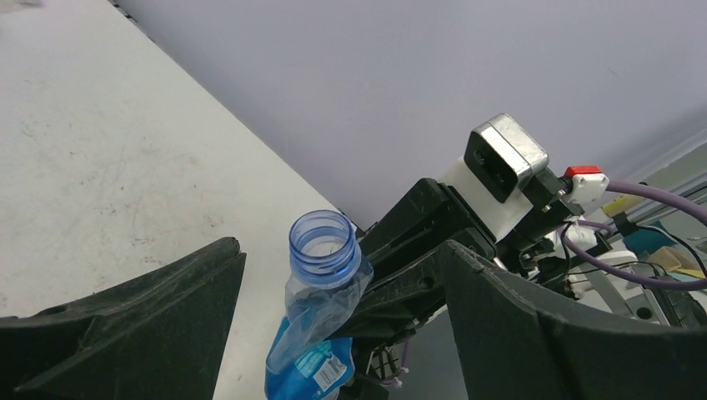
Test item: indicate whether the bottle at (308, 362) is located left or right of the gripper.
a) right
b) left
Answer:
b
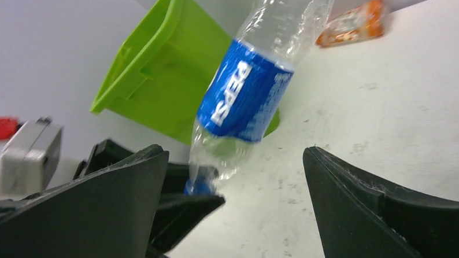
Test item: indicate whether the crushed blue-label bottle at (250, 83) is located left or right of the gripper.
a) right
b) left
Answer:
a
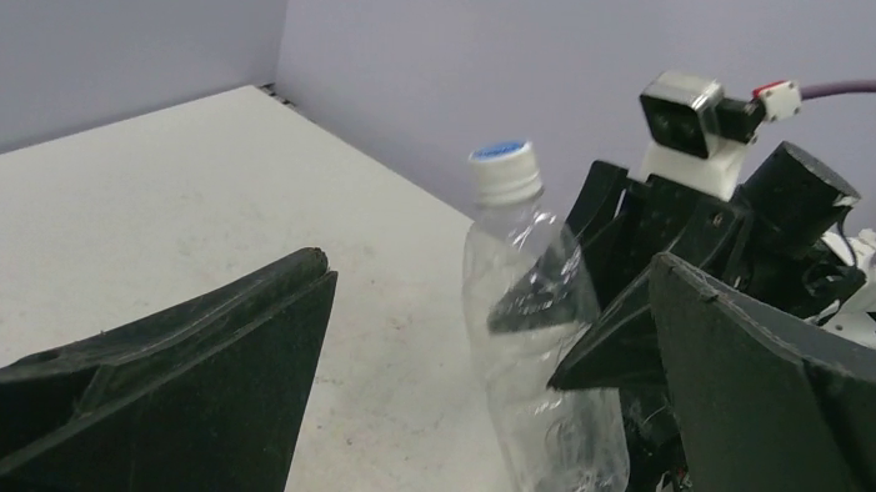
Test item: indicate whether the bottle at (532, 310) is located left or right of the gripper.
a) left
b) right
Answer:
b
